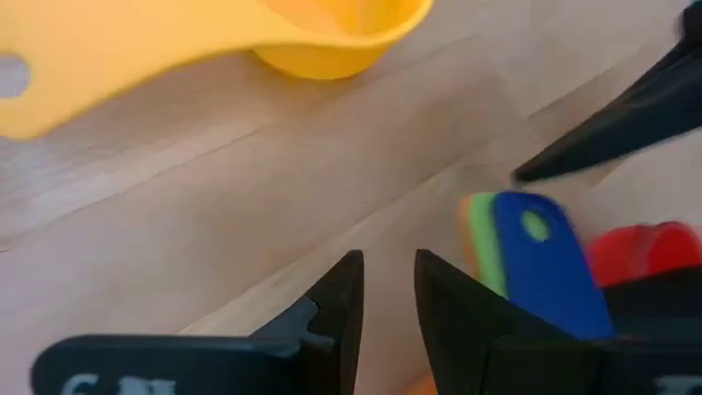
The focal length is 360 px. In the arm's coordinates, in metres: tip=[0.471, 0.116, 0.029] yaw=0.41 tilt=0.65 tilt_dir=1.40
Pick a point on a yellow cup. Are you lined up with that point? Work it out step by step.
Yellow cup: pixel (95, 45)
Where the gripper would land, going straight down: (353, 264)
Offset right in the picture ≈ -0.080 m
Offset up in the picture ≈ 0.050 m
Picture right, in the arm's axes = (cos(yaw), sin(yaw)) = (cos(0.41), sin(0.41)) = (0.917, 0.399)
Picture up, in the arm's axes = (-sin(yaw), cos(yaw)) = (-0.399, 0.917)
Move = offset right * picture right + offset up * picture up = -0.080 * (0.917, 0.399) + 0.050 * (-0.399, 0.917) = (-0.093, 0.014) m
Goal = tip + move = (0.471, 0.116) + (-0.093, 0.014) = (0.378, 0.130) m
Distance to move = sqrt((-0.093)^2 + 0.014^2) = 0.094 m
Lined up (within 0.02 m)? 0.094 >= 0.02, so no
